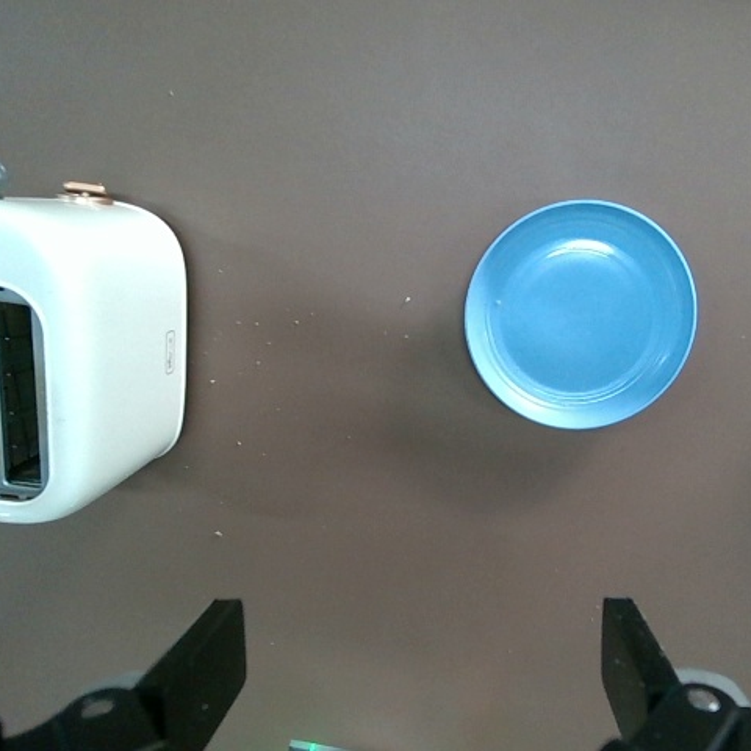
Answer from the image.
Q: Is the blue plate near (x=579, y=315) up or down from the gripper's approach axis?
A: up
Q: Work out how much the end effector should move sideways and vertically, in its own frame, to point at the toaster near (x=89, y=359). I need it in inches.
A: left 9.5; up 2.2
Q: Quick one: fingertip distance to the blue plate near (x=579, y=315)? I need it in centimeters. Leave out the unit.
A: 41.0
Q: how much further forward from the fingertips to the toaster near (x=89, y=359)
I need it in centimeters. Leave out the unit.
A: 24.7
